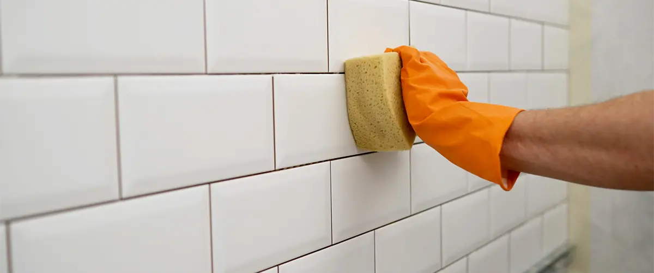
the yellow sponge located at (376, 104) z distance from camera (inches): 26.6
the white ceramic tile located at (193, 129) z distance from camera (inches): 23.0
